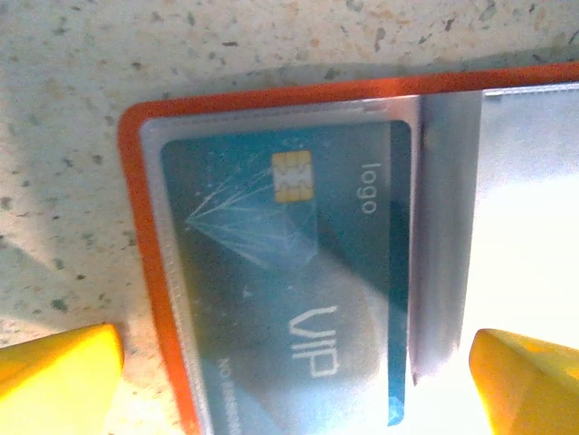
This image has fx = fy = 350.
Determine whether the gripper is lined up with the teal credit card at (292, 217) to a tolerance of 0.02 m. No.
